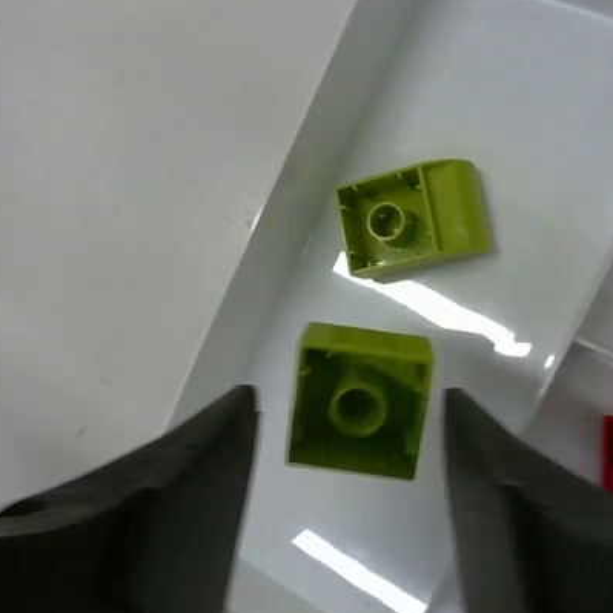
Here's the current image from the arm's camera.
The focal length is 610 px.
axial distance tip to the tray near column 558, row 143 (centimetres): 10.1
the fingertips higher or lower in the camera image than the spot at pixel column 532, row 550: higher
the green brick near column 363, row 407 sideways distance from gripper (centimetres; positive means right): +0.4
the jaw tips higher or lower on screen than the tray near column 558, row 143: lower
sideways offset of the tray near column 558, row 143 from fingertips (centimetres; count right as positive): +7.0
